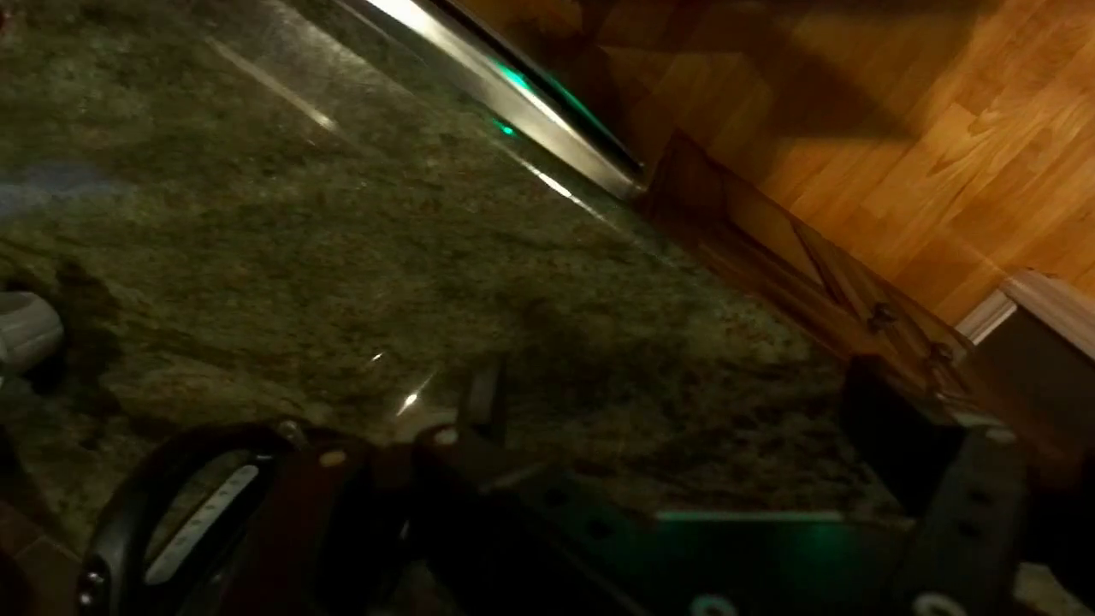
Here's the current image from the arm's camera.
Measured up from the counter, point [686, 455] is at 0.0 centimetres.
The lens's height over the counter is 40.2 centimetres.
